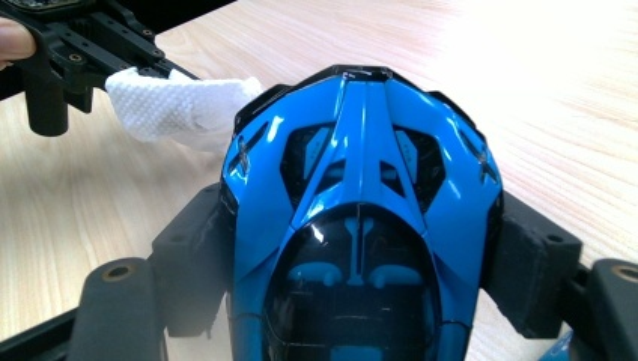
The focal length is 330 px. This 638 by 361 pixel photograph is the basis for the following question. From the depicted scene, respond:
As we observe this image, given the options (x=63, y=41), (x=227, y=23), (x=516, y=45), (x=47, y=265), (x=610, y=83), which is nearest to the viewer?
(x=63, y=41)

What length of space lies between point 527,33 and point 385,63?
136mm

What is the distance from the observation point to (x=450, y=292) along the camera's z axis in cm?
7.3

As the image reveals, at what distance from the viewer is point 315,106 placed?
0.070 metres

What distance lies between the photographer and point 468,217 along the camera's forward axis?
0.071 meters

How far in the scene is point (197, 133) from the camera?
19.1 centimetres

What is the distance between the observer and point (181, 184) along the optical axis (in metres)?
0.246

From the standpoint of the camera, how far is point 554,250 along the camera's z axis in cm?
6.3

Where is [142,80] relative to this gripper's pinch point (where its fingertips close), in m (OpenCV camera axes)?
(-0.104, -0.060, 0.064)

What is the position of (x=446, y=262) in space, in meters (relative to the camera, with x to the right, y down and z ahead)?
(0.028, 0.018, 0.072)

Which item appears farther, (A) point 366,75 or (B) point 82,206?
(B) point 82,206

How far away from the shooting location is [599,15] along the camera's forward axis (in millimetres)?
307

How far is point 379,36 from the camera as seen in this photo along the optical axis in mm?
349

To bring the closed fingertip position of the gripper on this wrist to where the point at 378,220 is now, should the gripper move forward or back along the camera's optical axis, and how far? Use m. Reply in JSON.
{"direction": "back", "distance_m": 0.044}

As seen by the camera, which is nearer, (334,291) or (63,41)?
(334,291)

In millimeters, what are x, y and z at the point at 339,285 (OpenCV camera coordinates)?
(5, 23, 71)

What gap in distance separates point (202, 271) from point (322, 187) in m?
0.030

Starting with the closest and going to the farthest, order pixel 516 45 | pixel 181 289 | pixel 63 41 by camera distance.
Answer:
pixel 181 289 < pixel 63 41 < pixel 516 45

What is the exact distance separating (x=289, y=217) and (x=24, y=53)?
0.638ft

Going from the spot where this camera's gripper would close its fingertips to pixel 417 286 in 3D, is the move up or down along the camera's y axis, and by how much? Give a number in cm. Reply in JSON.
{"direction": "down", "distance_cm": 1.7}

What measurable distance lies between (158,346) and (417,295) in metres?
0.052

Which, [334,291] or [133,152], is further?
[133,152]

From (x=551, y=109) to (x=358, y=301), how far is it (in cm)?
24.1

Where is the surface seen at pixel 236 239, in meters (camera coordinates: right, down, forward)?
(-0.018, 0.013, 0.072)

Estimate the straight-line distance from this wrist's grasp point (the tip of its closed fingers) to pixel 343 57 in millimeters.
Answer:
255

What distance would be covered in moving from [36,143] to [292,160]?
0.373m

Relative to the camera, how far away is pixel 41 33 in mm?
170
